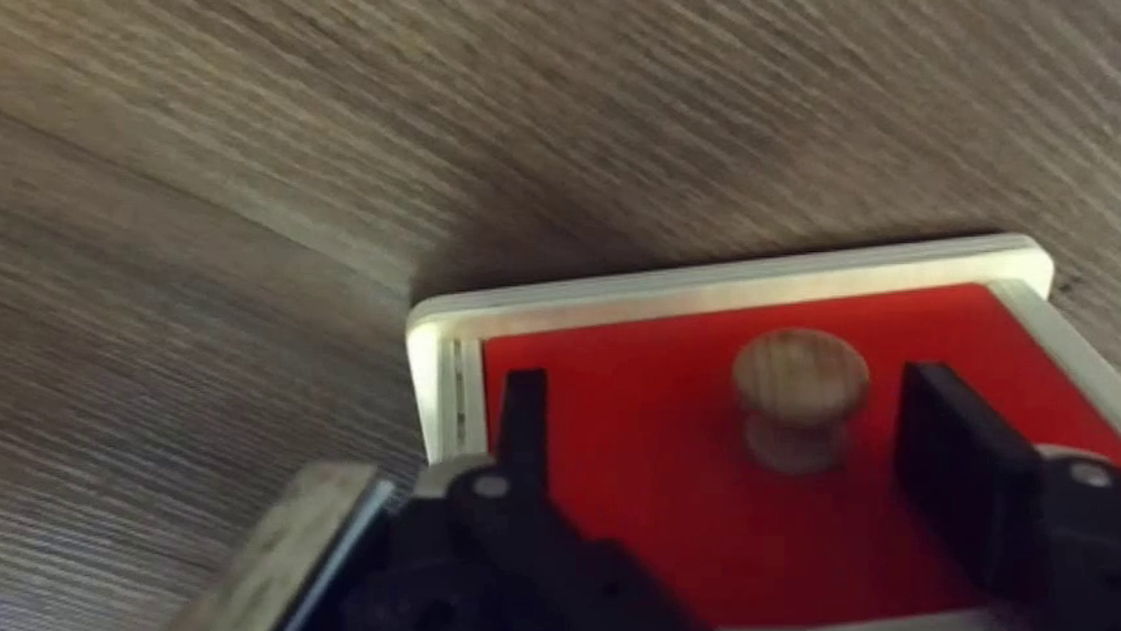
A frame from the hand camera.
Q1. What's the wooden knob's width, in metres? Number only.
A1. 0.021

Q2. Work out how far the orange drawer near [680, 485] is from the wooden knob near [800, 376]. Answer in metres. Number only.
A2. 0.029

